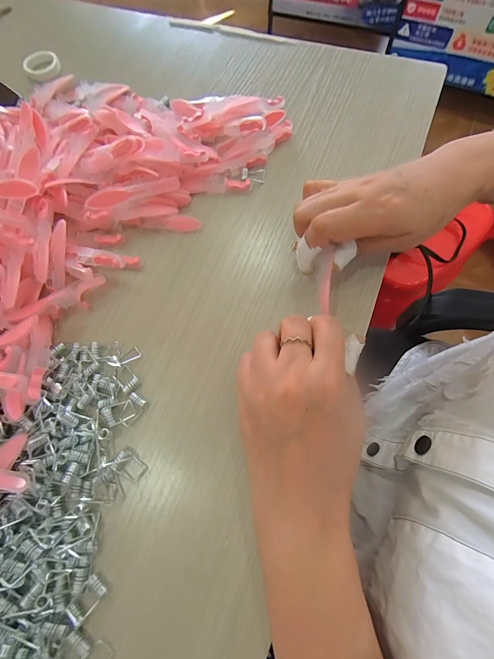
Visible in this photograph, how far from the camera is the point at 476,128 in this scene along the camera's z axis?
130.3cm

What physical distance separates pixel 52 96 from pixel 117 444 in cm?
38.5

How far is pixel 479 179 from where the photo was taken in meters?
0.212

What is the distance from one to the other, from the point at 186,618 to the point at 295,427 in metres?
0.141

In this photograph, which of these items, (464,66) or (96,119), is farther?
(464,66)

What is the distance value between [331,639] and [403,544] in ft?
0.230

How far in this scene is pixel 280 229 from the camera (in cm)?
27.7

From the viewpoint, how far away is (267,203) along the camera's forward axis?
0.290m

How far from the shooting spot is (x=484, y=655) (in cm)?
13.1

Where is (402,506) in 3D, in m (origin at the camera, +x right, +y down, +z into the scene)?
(0.112, 0.128, 0.222)

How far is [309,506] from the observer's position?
0.165 m

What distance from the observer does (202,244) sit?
27.9cm

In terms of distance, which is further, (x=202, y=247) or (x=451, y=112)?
(x=451, y=112)

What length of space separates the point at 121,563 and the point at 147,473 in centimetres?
5.5

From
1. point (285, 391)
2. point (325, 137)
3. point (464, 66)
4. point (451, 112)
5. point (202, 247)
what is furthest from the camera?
point (451, 112)

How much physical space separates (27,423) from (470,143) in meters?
0.376

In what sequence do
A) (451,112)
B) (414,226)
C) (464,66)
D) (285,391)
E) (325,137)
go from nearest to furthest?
1. (285,391)
2. (414,226)
3. (325,137)
4. (464,66)
5. (451,112)

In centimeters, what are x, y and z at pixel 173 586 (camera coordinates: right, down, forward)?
(-4.7, 16.3, 19.6)

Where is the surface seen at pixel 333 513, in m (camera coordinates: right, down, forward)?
(0.047, 0.101, 0.169)

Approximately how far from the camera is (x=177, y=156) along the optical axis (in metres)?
0.277

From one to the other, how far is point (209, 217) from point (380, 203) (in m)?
0.153

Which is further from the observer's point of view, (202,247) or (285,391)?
(202,247)

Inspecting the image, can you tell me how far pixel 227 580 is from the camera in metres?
0.193
